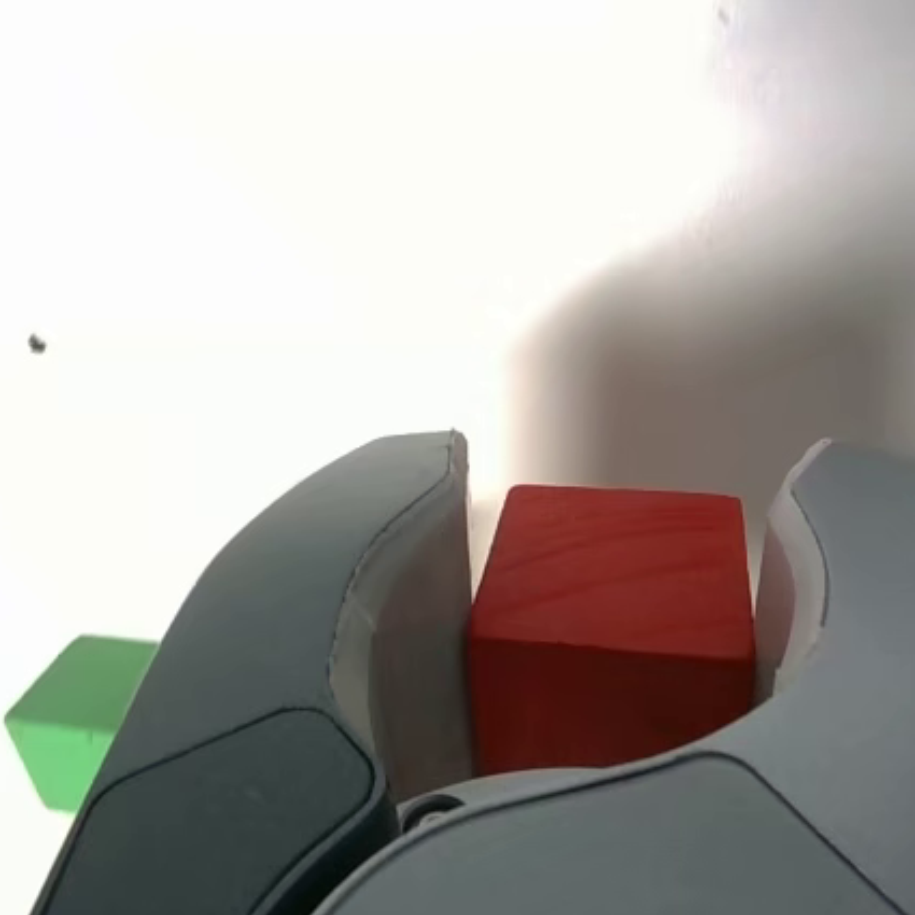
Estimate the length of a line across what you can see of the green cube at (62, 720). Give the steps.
True size ~ 4.7 cm
Opposite edges: (33, 781), (103, 638)
Size in the image = sqrt((103 - 33)**2 + (781 - 638)**2) = 159 px
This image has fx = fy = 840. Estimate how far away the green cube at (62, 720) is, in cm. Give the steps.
Distance = focal length * true size / size in the image = 840 * 4.7 / 159 = 24.8 cm
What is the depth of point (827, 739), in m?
0.063
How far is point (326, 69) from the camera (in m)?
0.169
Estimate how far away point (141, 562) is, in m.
0.253
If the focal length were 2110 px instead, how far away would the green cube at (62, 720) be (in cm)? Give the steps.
Distance = focal length * true size / size in the image = 2110 * 4.7 / 159 = 62.4 cm
